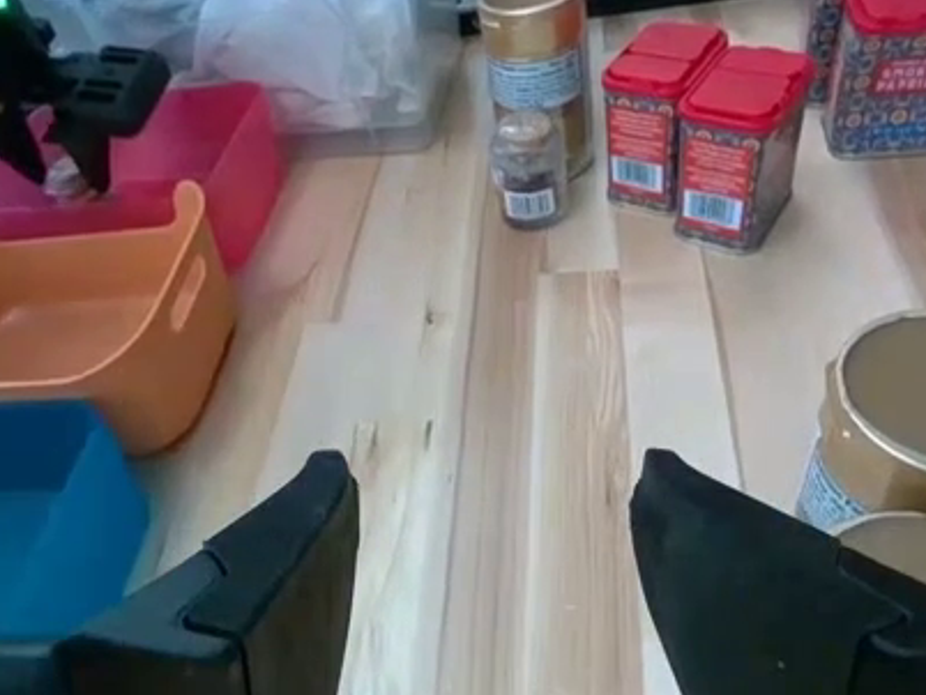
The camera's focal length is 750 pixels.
how should u move the fingers to reach the red pack at (655, 70) (side, height, depth)

right by 4.3 inches, up by 2.6 inches, forward by 12.7 inches

In a straight line, how far is the orange tray at (86, 316) from the fingertips?

16.8 inches

